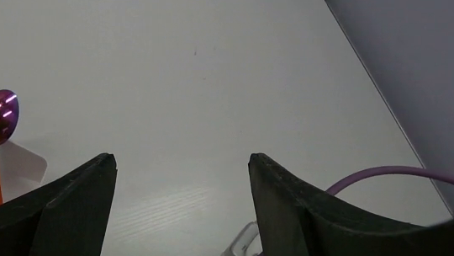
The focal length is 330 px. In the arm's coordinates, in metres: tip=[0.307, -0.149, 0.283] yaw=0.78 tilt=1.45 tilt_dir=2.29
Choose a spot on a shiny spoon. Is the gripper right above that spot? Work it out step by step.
Shiny spoon: at (4, 108)
Spot straight below the gripper: (92, 253)
Error right in the picture ≈ -0.105 m
Error up in the picture ≈ 0.094 m
Picture right, in the arm's axes = (cos(yaw), sin(yaw)) = (cos(0.78), sin(0.78)) = (0.711, 0.703)
Picture up, in the arm's axes = (-sin(yaw), cos(yaw)) = (-0.703, 0.711)
Move = error right × picture right + error up × picture up = -0.105 × (0.711, 0.703) + 0.094 × (-0.703, 0.711) = (-0.141, -0.007) m
New position = tip + move = (0.307, -0.149) + (-0.141, -0.007) = (0.166, -0.156) m
Distance to move = √((-0.141)² + (-0.007)²) = 0.141 m
Lined up (within 0.02 m)? 0.141 ≥ 0.02, so no
